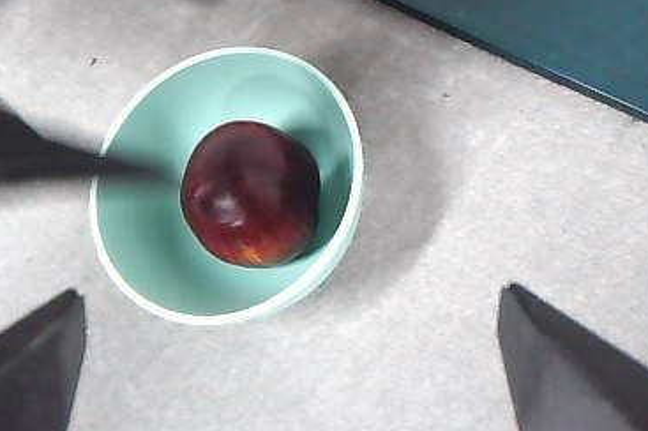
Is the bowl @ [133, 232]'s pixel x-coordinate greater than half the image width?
no

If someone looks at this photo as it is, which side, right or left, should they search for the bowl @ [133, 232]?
left

